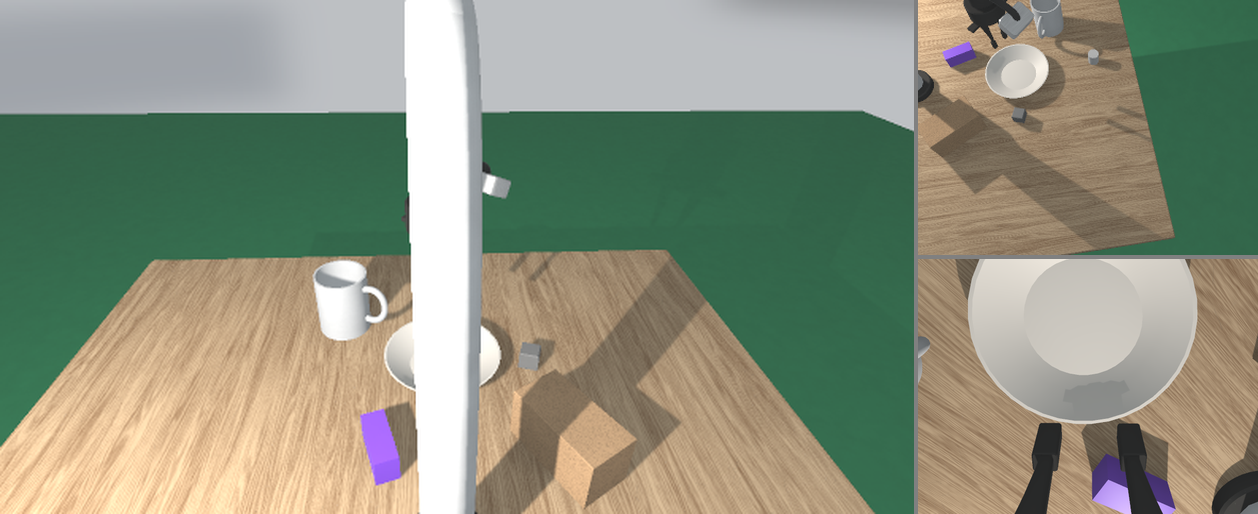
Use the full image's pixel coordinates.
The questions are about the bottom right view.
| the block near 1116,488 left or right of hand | Right |
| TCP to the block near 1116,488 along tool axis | 9.8 cm |
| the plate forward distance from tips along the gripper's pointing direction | 13.1 cm |
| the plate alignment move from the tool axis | 0.6 cm left and 0.3 cm up |
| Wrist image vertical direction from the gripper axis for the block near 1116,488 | Down |
